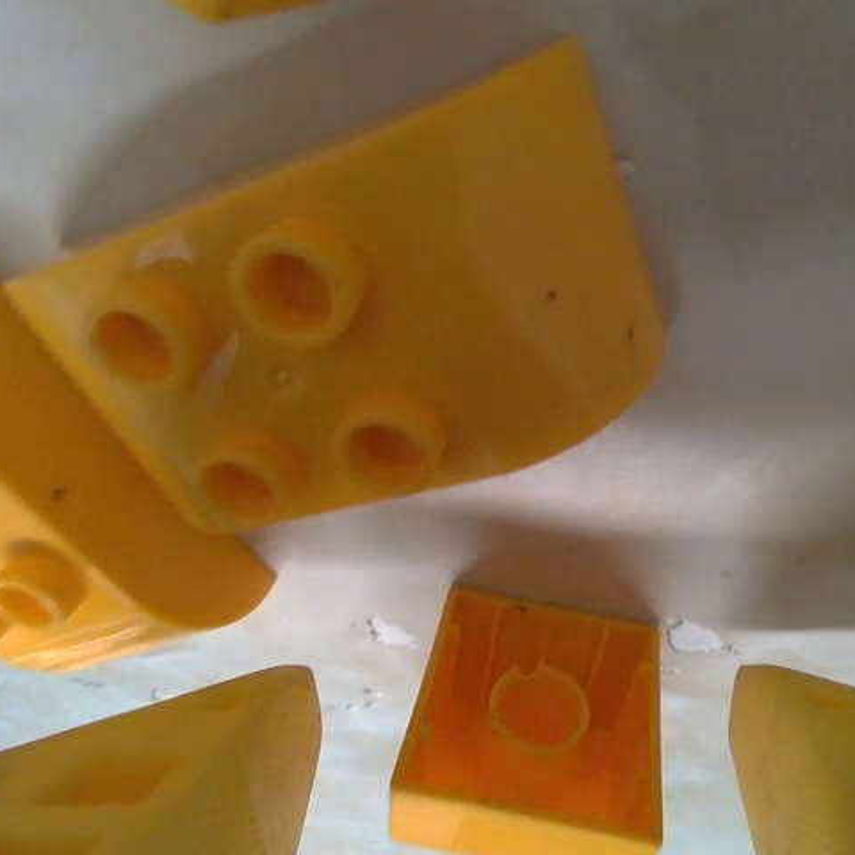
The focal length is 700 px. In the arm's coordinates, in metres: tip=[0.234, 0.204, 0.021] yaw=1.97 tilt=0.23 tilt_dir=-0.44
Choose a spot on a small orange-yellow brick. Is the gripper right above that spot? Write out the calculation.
Small orange-yellow brick: at (529, 749)
Where the gripper would land: (525, 699)
Offset right in the image ≈ 0.001 m
Offset up in the image ≈ 0.001 m
Image right, in the arm's axes = (cos(yaw), sin(yaw)) = (cos(1.97), sin(1.97)) = (-0.389, 0.921)
Image up, in the arm's axes = (-sin(yaw), cos(yaw)) = (-0.921, -0.389)
Move = offset right × image right + offset up × image up = 0.001 × (-0.389, 0.921) + 0.001 × (-0.921, -0.389) = (-0.001, 0.001) m
Target = tip + move = (0.234, 0.204) + (-0.001, 0.001) = (0.233, 0.205) m
Distance to move = √((-0.001)² + 0.001²) = 0.001 m
Lined up (within 0.02 m)? 0.001 < 0.02, so yes
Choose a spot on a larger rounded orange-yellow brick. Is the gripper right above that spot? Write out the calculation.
Larger rounded orange-yellow brick: at (360, 339)
Where the gripper would land: (525, 699)
Offset right in the image ≈ -0.013 m
Offset up in the image ≈ 0.056 m
Image right, in the arm's axes = (cos(yaw), sin(yaw)) = (cos(1.97), sin(1.97)) = (-0.389, 0.921)
Image up, in the arm's axes = (-sin(yaw), cos(yaw)) = (-0.921, -0.389)
Move = offset right × image right + offset up × image up = -0.013 × (-0.389, 0.921) + 0.056 × (-0.921, -0.389) = (-0.047, -0.034) m
Target = tip + move = (0.234, 0.204) + (-0.047, -0.034) = (0.187, 0.170) m
Distance to move = √((-0.047)² + (-0.034)²) = 0.058 m
Lined up (within 0.02 m)? 0.058 ≥ 0.02, so no
